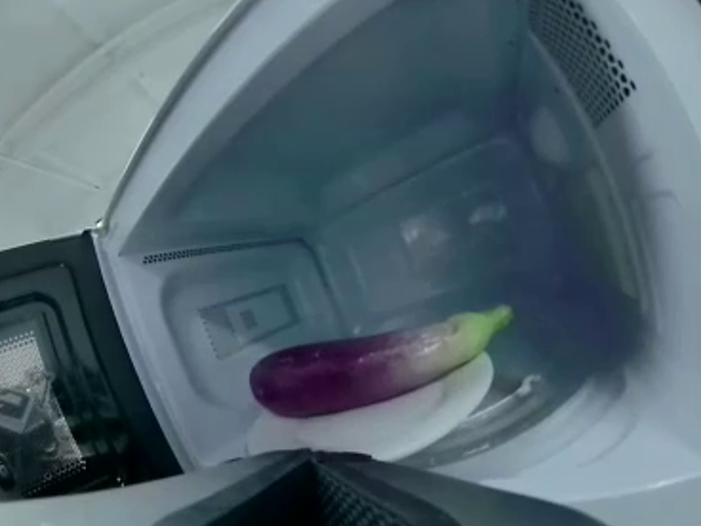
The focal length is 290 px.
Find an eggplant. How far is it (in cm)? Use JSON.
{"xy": [340, 374], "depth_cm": 14.7}
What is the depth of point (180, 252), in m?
0.235
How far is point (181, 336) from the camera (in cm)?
22.6
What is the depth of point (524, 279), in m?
0.258
